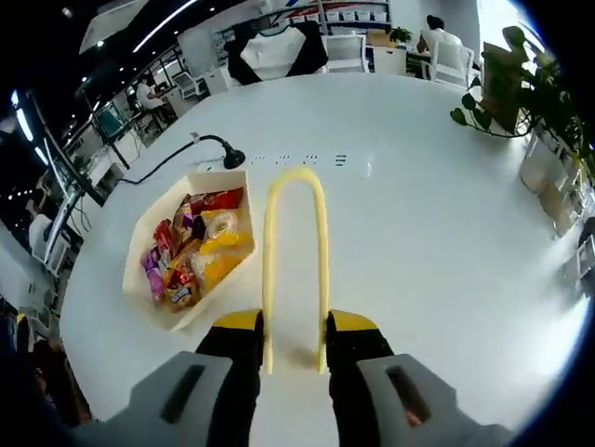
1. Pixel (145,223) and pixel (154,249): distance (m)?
about 0.060 m
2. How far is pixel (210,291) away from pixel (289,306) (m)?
about 0.067 m
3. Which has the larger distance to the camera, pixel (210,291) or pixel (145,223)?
pixel (145,223)
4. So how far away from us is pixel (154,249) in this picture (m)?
about 0.205 m
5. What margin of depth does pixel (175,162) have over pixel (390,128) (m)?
about 0.097 m
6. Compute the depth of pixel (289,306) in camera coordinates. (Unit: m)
about 0.155 m
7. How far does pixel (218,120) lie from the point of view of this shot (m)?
about 0.467 m
